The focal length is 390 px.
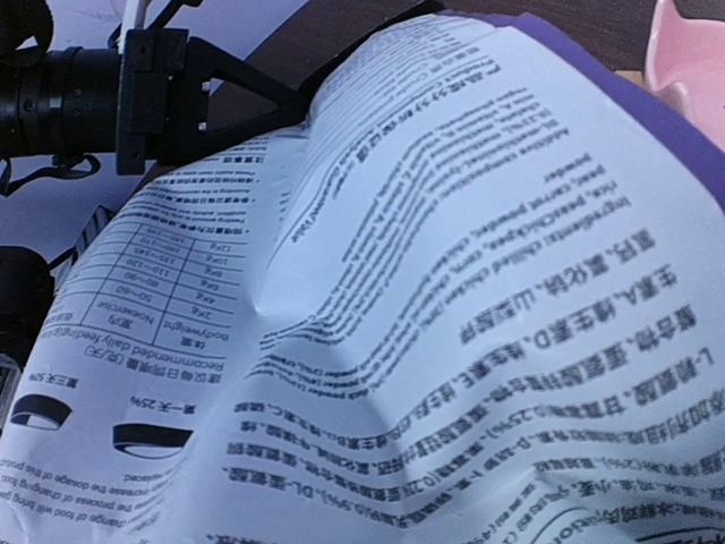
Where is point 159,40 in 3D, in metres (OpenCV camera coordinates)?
(-0.087, -0.095, 0.124)

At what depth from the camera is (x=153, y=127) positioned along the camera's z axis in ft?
0.450

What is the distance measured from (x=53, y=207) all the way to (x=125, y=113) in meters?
0.423

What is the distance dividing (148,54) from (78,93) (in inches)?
1.80

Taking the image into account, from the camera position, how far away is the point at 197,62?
0.153 m

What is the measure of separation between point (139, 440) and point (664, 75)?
28.5 centimetres

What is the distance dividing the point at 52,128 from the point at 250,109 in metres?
0.232

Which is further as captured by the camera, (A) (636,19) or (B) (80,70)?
(A) (636,19)

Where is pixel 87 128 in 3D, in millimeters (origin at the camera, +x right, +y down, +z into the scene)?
(-132, -66, 140)

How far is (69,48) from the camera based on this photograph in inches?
5.15

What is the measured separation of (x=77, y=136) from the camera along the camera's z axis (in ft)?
0.459

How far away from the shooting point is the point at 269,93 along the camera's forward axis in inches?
7.36

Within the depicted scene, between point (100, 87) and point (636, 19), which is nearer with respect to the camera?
point (100, 87)

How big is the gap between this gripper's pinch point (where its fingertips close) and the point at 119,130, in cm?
15.8

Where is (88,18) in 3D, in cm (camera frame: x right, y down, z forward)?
(-31.2, -28.0, 28.5)

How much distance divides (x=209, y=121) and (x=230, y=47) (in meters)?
0.117

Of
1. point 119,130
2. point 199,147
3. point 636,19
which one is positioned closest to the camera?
point 119,130

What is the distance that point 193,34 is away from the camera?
36.5 centimetres

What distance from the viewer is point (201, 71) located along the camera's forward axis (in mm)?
156

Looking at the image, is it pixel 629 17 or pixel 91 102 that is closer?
pixel 91 102

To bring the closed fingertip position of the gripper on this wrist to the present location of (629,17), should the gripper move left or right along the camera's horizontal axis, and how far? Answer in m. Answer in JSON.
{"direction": "right", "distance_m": 0.204}

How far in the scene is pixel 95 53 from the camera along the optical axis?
13.5cm

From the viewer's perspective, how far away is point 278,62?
1.167 ft

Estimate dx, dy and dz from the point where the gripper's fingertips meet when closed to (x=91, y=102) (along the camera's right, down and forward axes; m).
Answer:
(-0.130, -0.131, 0.042)

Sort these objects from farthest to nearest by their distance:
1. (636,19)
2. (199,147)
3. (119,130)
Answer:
(636,19) > (199,147) > (119,130)

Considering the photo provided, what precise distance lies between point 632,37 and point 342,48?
9.94 inches
